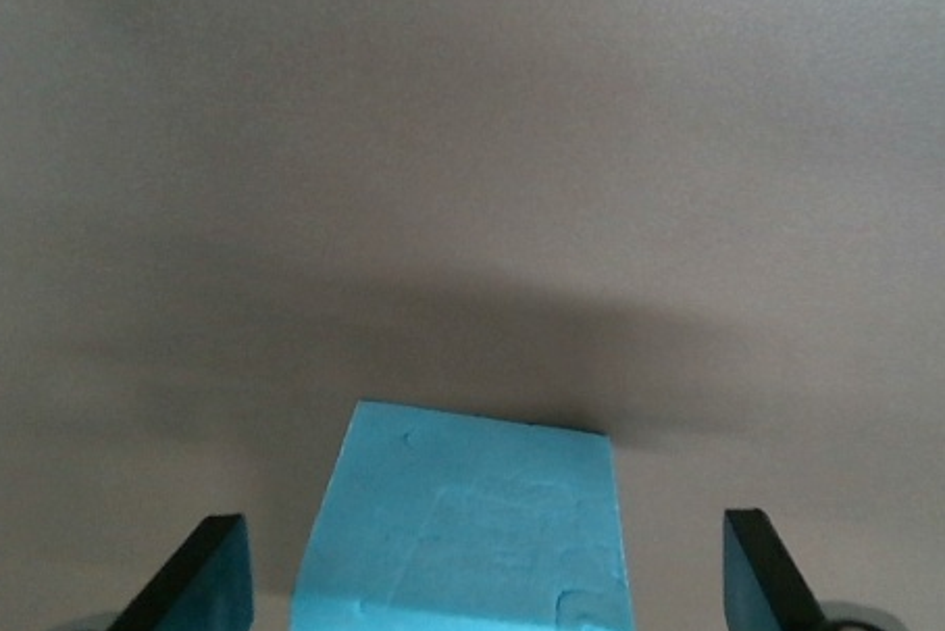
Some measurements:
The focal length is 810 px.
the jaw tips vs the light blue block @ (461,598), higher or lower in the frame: higher
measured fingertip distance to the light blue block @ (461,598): 0.8 in
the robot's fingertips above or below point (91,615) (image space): above
